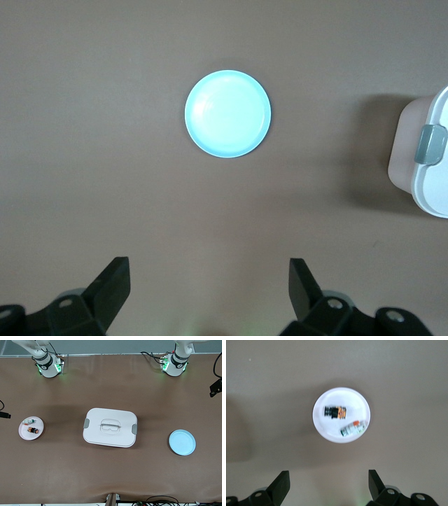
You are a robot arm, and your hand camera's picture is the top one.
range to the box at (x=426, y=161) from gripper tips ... 45 cm
